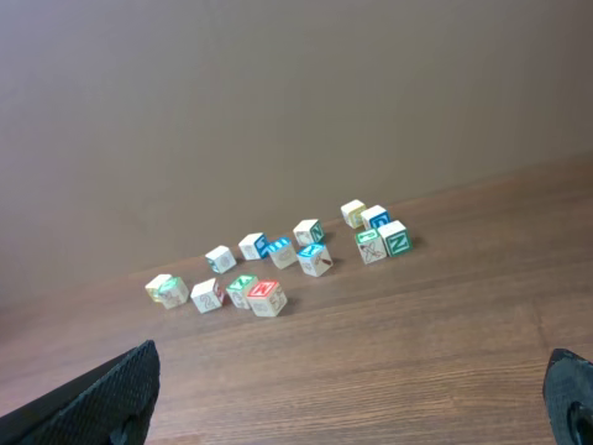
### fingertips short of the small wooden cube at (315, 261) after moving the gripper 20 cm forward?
Yes

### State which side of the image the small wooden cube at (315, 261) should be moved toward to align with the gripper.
Right

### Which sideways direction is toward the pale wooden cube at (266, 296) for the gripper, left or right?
Left

